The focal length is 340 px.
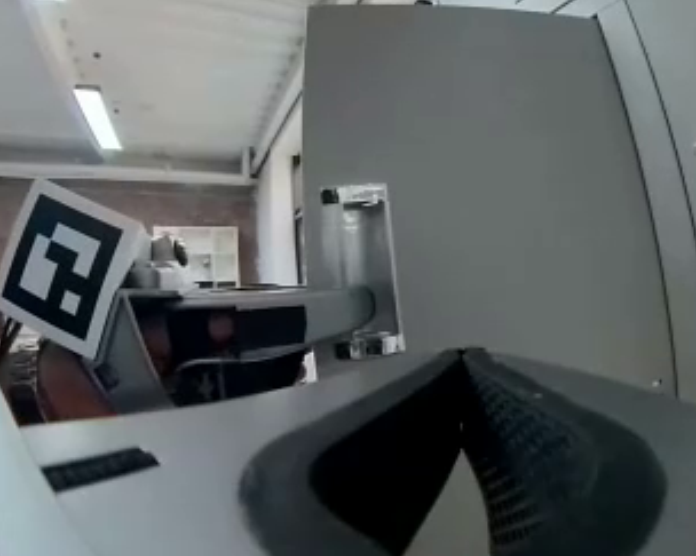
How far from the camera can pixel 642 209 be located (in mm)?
192

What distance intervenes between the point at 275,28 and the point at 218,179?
208.4 cm

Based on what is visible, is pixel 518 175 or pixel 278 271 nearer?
pixel 518 175

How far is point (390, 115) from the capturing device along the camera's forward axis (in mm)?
210

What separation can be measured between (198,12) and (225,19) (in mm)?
181

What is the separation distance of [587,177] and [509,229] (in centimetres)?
7.5

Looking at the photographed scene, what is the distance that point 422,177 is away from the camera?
0.209 metres

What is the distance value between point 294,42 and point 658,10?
8.512ft

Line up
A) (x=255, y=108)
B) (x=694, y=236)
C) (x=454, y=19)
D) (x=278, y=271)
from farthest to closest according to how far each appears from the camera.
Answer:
1. (x=278, y=271)
2. (x=255, y=108)
3. (x=454, y=19)
4. (x=694, y=236)

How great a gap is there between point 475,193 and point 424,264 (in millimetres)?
56

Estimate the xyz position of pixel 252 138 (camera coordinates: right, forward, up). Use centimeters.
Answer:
(-104.5, 352.2, 137.9)

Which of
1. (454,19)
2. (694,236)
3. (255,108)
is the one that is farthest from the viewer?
(255,108)

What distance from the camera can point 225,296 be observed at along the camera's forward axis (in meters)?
0.177

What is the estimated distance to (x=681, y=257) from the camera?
0.174 metres

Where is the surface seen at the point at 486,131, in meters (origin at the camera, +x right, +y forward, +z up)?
(0.090, 0.204, 0.097)

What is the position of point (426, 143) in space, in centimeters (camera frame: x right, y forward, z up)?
(4.8, 20.8, 8.6)

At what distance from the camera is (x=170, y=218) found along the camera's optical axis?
12.811 ft

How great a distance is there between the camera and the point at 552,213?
0.201m

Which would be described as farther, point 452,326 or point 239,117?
point 239,117

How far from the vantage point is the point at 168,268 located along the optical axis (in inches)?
7.53

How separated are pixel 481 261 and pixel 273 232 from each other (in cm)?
356.3

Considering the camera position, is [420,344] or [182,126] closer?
[420,344]

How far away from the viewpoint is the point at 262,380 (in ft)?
0.764
